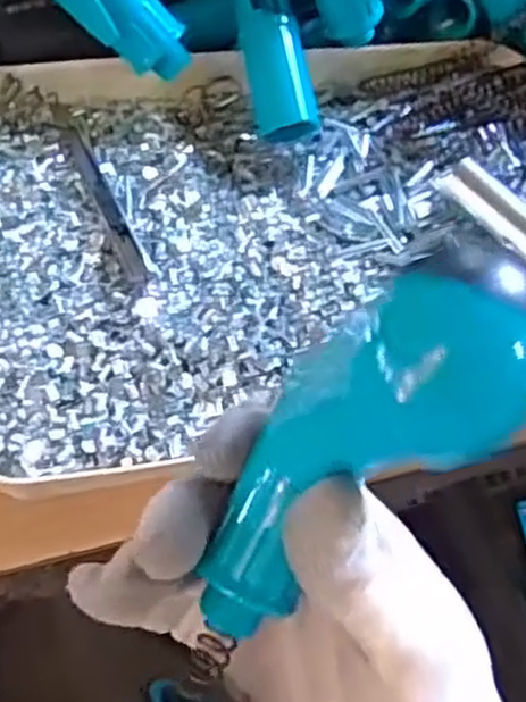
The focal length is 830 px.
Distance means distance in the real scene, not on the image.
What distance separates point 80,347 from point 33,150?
0.128m

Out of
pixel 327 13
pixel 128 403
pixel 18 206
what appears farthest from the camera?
pixel 327 13

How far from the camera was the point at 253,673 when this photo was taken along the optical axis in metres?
0.269

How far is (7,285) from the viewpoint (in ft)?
1.197

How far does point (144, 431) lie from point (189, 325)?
52 mm

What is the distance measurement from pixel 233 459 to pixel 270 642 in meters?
0.063

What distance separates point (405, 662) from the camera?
8.78 inches

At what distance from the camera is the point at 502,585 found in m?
0.724

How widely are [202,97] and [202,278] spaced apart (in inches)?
5.15

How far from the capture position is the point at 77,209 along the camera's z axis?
395mm

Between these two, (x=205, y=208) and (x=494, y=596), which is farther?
(x=494, y=596)

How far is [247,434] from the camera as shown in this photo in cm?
24.7

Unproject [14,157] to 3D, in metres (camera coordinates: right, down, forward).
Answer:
(-0.127, -0.099, 0.414)

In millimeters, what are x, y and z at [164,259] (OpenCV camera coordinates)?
(-46, -42, 380)

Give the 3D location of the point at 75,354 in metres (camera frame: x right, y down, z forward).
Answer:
(-0.080, 0.002, 0.351)

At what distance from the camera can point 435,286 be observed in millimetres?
161

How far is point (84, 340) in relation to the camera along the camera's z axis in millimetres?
354

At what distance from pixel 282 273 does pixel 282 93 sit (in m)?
0.099

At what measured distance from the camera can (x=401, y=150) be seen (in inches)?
17.64

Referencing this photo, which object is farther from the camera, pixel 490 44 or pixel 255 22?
pixel 490 44

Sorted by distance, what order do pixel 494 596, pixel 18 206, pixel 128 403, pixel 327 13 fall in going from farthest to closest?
pixel 494 596 → pixel 327 13 → pixel 18 206 → pixel 128 403

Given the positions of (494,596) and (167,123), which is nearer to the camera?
(167,123)

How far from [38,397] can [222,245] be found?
0.379 ft
